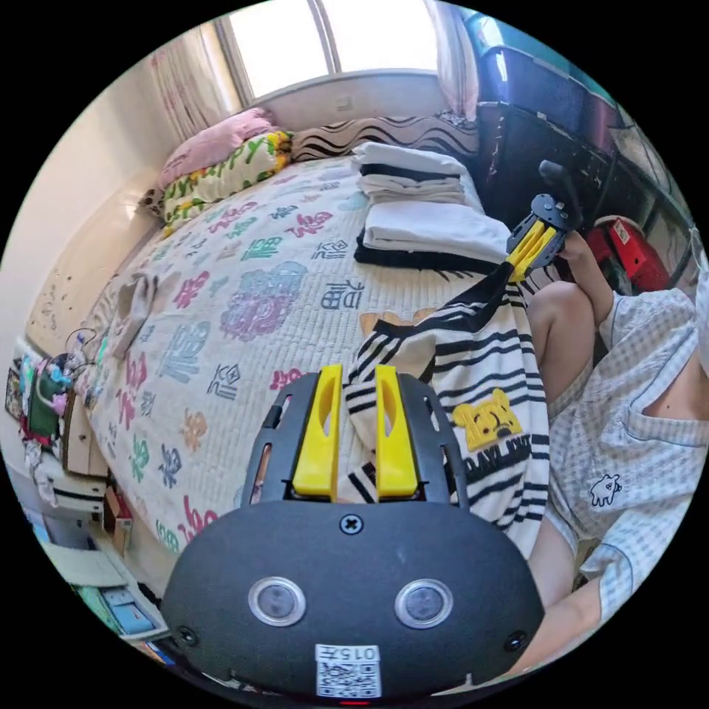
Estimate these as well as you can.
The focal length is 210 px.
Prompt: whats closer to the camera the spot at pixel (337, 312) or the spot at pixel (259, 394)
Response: the spot at pixel (259, 394)

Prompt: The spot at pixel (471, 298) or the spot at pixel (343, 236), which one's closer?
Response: the spot at pixel (471, 298)

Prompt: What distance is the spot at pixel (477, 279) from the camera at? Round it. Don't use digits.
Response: thirty-four centimetres

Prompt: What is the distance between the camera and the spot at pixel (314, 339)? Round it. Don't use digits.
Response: thirty-two centimetres

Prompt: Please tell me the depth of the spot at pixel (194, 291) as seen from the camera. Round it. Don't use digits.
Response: forty-four centimetres

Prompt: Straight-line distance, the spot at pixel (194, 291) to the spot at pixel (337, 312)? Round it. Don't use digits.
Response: forty-four centimetres

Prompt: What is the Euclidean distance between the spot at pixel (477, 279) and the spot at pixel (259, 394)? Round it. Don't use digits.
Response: forty-three centimetres

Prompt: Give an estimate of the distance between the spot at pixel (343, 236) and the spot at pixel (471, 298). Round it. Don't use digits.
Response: thirty-one centimetres

